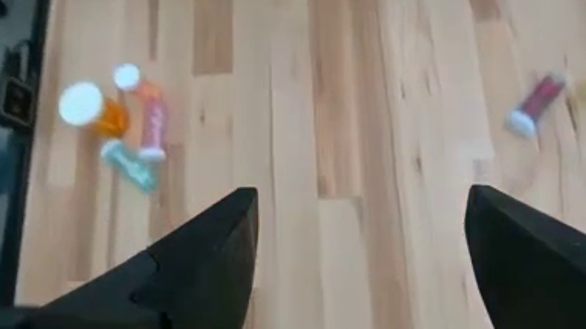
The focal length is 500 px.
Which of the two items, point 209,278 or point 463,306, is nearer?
point 209,278

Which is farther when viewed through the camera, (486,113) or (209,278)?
(486,113)

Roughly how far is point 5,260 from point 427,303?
43.4cm

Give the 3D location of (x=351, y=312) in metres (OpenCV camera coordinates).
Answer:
(0.055, 0.137, 0.472)

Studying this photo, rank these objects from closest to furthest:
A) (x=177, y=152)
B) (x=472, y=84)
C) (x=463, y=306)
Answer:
(x=463, y=306) → (x=472, y=84) → (x=177, y=152)

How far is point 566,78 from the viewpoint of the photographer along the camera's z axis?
48.3 centimetres

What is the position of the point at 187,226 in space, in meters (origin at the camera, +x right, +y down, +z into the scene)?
(-0.018, 0.010, 0.086)

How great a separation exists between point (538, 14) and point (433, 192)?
0.222 m

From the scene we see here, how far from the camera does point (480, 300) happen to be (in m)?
0.454

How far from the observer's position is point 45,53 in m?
0.595

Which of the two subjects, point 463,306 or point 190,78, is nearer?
point 463,306

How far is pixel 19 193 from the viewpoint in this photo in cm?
55.8

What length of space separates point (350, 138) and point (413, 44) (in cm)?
12.4

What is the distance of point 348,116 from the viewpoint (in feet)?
1.686

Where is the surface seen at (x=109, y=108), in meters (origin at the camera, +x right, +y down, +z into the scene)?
(-0.187, -0.057, 0.511)

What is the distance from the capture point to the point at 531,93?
0.485 m

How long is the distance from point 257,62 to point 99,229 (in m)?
0.242

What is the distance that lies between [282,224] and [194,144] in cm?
13.0

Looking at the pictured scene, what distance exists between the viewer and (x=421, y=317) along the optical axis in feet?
1.512

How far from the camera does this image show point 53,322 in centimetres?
4.1

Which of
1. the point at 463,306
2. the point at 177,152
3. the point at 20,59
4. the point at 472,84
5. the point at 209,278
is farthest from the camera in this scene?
the point at 20,59

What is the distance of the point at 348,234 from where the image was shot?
488 millimetres

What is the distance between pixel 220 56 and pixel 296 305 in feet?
0.910
